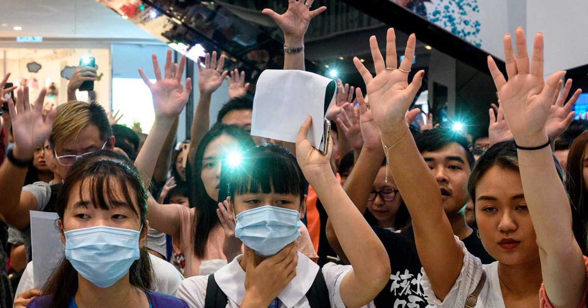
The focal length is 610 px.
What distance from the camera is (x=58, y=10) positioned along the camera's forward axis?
7.71 metres

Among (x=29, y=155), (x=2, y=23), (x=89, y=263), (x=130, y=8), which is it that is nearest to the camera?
(x=89, y=263)

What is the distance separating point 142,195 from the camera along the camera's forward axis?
1768mm

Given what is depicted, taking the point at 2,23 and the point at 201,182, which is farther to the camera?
the point at 2,23

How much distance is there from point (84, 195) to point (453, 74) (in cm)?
335

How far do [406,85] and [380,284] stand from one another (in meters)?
0.53

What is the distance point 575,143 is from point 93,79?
2.60 meters

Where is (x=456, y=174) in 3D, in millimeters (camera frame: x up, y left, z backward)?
(-81, -634, -2367)

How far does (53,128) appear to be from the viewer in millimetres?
2475

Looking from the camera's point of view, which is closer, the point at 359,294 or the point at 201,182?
the point at 359,294

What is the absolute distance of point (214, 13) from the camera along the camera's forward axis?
4582mm

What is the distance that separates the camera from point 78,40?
9.11 meters

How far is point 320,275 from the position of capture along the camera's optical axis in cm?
176

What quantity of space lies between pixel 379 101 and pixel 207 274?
916 millimetres

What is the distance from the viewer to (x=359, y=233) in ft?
5.28

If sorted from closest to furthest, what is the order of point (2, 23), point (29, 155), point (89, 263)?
point (89, 263)
point (29, 155)
point (2, 23)

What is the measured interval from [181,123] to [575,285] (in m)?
7.48

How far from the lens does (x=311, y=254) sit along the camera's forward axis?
217cm

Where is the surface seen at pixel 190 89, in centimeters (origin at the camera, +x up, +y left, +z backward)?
(27, 43, -252)

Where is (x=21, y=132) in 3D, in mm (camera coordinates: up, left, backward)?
(81, 1034, -2305)

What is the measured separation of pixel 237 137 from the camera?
2.46 metres

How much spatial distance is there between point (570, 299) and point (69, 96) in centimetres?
292

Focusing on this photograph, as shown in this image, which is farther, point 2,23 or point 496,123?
point 2,23
